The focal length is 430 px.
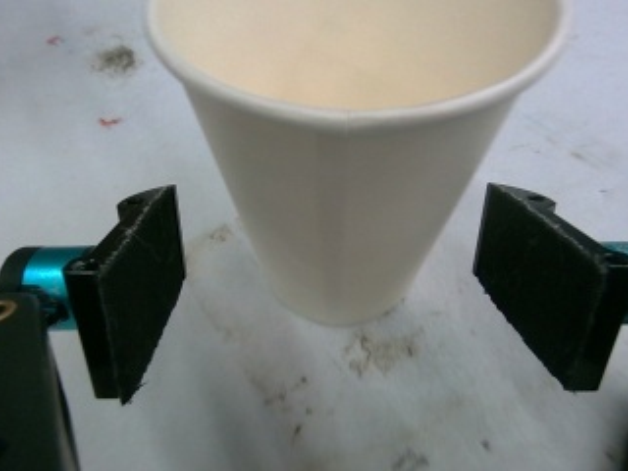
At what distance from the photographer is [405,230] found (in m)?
0.09

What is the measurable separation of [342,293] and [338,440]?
40 millimetres

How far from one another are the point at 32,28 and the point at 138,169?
0.531ft

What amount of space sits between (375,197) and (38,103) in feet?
0.69

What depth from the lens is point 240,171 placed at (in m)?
0.08

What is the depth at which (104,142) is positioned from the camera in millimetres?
190

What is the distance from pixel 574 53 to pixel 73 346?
0.837 feet

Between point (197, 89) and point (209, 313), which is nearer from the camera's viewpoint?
point (197, 89)

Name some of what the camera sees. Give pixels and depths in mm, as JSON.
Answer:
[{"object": "cup", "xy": [352, 167], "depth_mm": 68}]

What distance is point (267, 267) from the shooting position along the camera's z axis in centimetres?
12.4

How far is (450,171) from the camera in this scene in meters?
0.08

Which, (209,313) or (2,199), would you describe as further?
(2,199)

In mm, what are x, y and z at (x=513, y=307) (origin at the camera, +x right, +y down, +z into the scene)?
(44, 16, 95)

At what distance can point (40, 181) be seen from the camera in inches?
6.96

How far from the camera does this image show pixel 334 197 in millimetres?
75

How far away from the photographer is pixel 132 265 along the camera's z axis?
79 mm

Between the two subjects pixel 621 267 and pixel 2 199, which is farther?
pixel 2 199

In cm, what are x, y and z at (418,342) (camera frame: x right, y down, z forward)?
(3.2, 3.2, 13.1)
